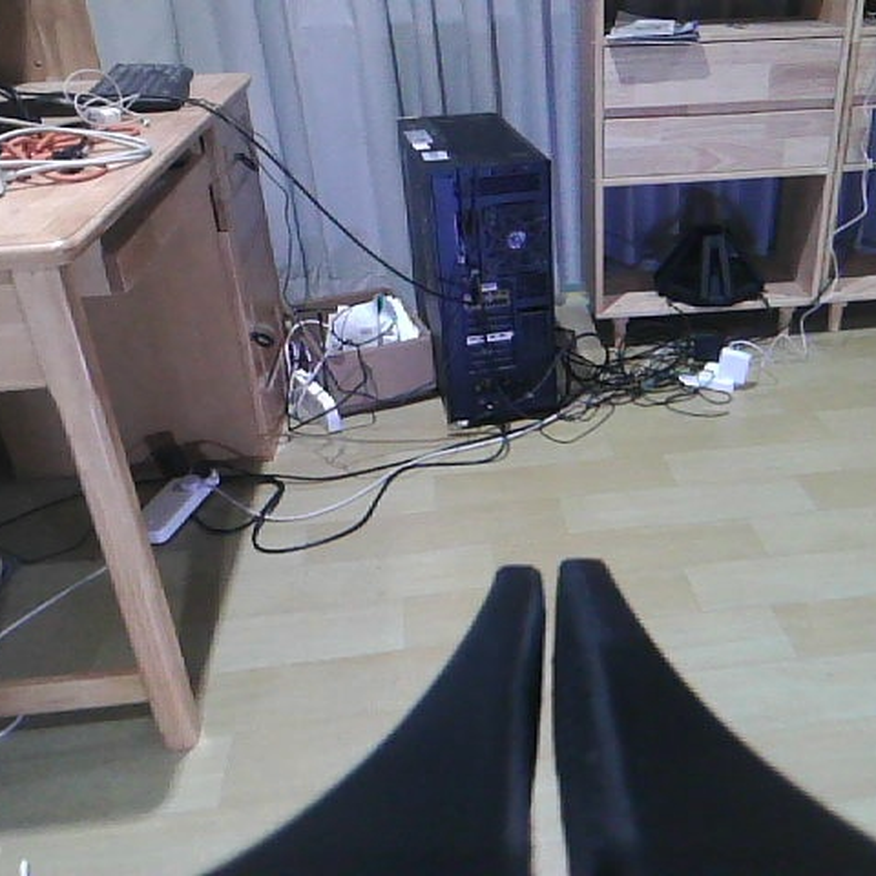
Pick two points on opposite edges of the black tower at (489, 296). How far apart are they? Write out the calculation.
True size ≈ 73.1 cm
Endpoints: (470, 115), (503, 420)
Apparent size = √((503 - 470)² + (420 - 115)²) = 307 px
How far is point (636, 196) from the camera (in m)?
2.537
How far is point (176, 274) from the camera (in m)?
1.709
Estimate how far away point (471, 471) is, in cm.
186.8
